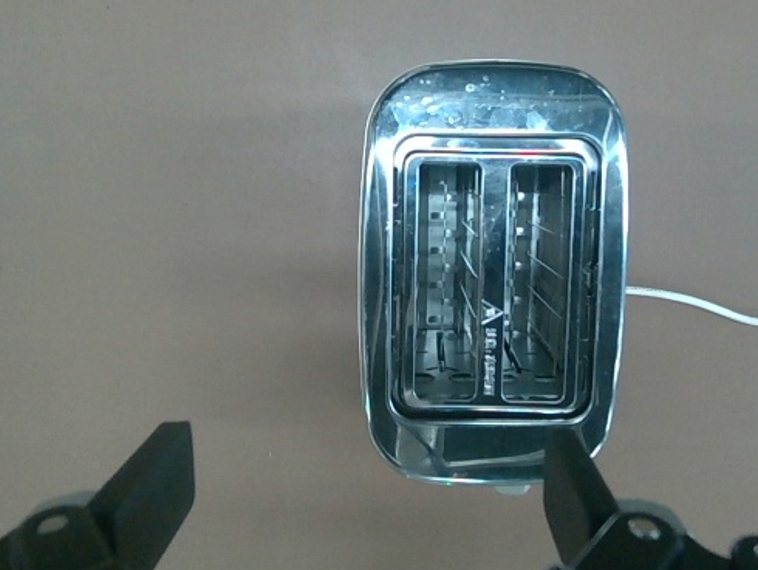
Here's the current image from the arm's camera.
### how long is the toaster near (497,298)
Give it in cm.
About 24.8 cm.

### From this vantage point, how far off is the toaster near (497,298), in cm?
About 35.0 cm.

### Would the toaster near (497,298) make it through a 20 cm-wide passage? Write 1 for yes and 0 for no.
1

